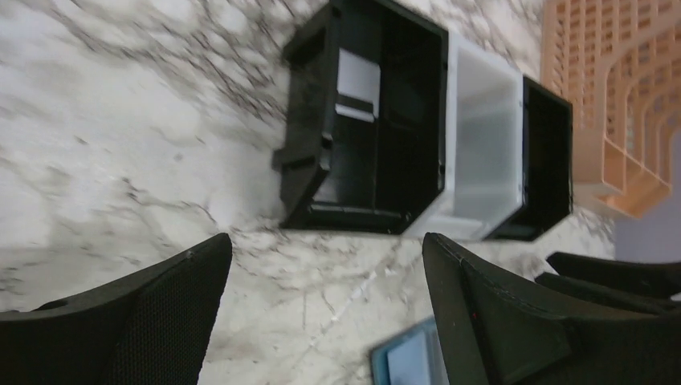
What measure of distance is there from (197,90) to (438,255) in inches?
8.37

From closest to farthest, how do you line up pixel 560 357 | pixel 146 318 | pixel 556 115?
pixel 560 357, pixel 146 318, pixel 556 115

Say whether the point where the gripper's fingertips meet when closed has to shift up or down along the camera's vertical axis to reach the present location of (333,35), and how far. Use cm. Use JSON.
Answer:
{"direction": "up", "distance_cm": 12.5}

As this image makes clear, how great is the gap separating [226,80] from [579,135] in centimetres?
54.7

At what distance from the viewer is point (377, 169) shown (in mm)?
342

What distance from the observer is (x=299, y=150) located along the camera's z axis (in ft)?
0.816

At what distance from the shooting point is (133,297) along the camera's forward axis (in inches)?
3.12

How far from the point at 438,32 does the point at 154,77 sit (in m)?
0.223

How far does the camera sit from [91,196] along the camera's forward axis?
213 mm

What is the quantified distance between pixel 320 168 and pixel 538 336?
0.168 metres

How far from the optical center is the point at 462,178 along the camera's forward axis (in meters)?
0.406

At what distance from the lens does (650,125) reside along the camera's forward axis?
27.30 inches

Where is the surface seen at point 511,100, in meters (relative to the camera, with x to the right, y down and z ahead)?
(0.176, -0.101, 0.363)

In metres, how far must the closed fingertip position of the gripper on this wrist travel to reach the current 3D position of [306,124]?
0.124

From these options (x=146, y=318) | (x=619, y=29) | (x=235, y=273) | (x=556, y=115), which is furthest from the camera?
(x=619, y=29)

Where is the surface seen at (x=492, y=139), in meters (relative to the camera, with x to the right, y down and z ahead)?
(0.162, -0.063, 0.378)

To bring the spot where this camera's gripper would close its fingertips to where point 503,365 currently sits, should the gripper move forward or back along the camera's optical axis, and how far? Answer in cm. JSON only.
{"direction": "back", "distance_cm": 7.1}

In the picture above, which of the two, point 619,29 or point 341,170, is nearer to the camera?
point 341,170

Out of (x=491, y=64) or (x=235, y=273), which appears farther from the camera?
(x=491, y=64)

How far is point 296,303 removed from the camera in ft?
0.953

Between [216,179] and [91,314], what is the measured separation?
20.1 cm

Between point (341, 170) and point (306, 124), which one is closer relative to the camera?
point (306, 124)

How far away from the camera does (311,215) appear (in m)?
0.256

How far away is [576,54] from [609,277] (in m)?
0.434

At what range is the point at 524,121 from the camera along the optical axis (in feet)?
1.186

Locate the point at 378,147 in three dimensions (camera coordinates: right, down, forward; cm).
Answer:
(3.4, -4.9, 34.4)

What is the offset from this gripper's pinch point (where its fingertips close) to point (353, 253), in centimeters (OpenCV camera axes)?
(1.7, 3.5, 17.8)
